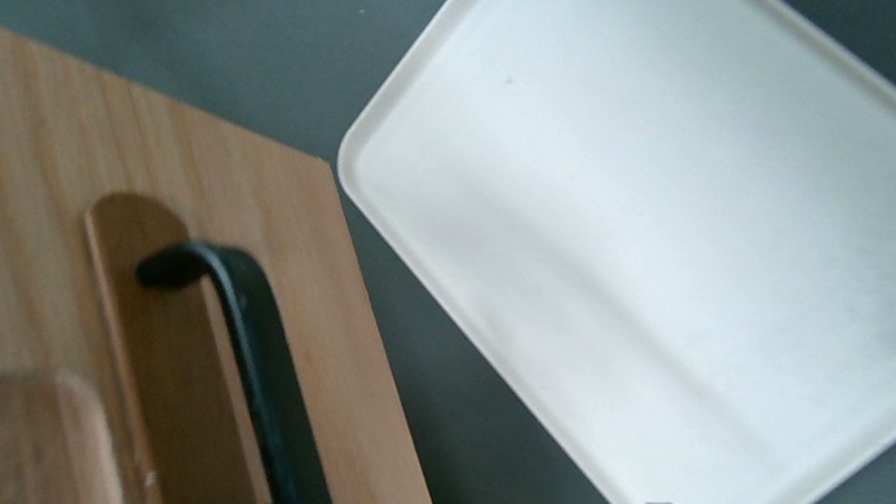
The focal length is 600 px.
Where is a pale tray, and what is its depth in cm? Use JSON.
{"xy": [679, 248], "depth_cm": 35.2}
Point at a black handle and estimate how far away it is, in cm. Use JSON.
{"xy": [279, 433], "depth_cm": 12.9}
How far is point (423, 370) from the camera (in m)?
0.422
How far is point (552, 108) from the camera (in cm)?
38.2
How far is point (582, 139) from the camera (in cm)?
37.4
